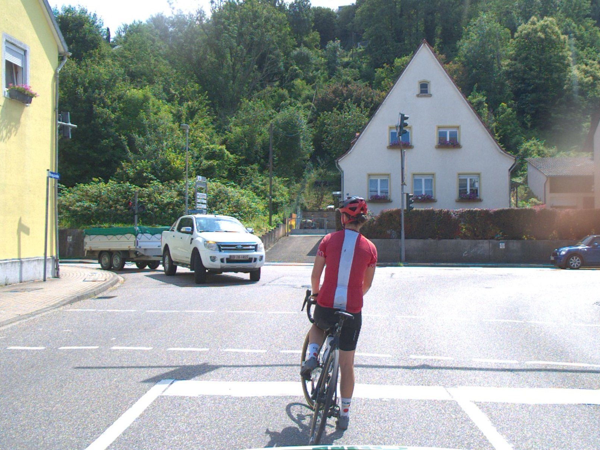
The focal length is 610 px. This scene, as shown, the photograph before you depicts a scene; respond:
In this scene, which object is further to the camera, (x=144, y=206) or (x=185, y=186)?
(x=185, y=186)

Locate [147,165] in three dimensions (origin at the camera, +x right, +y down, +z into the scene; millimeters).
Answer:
(-8830, -3311, 35593)

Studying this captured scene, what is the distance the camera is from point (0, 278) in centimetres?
1465

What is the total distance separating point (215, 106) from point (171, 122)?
839 inches

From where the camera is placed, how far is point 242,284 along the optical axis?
15873 mm

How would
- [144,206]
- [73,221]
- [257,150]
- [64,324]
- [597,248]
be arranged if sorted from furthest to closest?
[257,150]
[73,221]
[144,206]
[597,248]
[64,324]

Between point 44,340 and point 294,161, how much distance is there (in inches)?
1867

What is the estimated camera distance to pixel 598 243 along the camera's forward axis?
24.4 metres

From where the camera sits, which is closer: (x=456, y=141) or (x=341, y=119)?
(x=456, y=141)

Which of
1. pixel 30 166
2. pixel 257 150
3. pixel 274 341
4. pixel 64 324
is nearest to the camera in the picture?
pixel 274 341

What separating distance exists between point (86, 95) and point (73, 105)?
1041 millimetres

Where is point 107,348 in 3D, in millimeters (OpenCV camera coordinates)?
(-2427, 1488, 7755)

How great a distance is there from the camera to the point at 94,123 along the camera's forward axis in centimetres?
4066

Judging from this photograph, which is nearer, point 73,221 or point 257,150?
point 73,221

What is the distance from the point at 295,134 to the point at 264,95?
13809mm

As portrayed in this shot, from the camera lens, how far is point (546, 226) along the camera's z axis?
2846 cm

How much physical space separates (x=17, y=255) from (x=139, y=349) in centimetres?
922

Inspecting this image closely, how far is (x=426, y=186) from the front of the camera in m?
35.1

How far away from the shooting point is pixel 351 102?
67.4 meters

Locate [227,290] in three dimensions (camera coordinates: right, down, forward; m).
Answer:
(-1.71, 1.47, 14.40)

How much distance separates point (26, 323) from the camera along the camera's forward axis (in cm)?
1005

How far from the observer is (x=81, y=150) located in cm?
4094

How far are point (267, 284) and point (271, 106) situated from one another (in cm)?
6245
